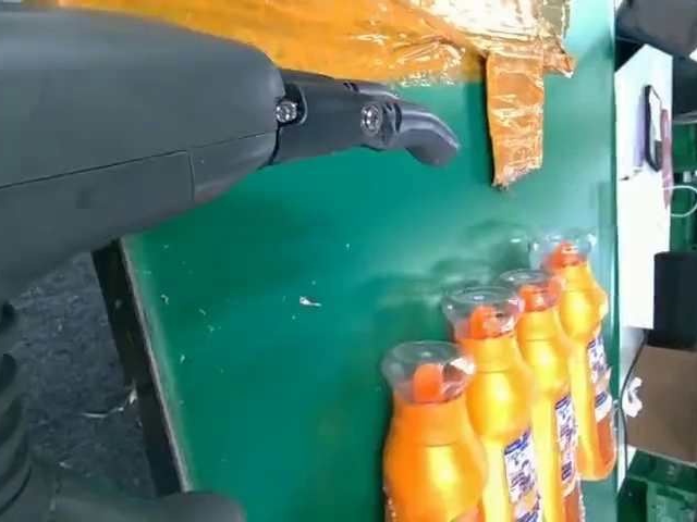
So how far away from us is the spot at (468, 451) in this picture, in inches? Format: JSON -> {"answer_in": 12.7}
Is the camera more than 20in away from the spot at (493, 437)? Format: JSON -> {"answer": false}
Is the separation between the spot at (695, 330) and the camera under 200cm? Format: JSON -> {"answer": true}
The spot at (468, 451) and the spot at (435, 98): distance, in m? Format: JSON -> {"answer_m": 0.273}
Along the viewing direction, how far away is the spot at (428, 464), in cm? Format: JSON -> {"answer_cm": 31.3}
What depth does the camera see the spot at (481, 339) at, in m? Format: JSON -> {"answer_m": 0.372}
